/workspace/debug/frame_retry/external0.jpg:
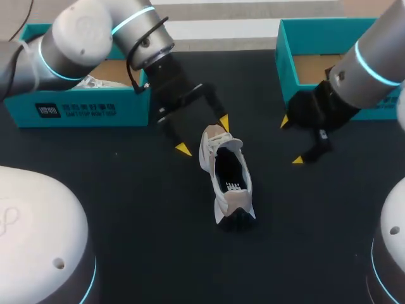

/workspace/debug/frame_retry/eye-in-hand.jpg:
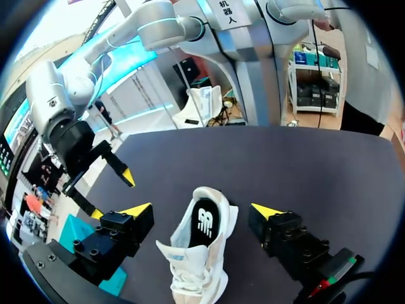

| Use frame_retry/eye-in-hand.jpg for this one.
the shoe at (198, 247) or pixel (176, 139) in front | shoe at (198, 247) |
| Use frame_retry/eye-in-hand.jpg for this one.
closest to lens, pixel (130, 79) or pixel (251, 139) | pixel (251, 139) |
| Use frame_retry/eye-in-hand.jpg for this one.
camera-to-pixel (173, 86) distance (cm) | 172 |
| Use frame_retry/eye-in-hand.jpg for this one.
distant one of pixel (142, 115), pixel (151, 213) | pixel (142, 115) |
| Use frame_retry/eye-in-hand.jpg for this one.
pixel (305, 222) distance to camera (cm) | 20 |
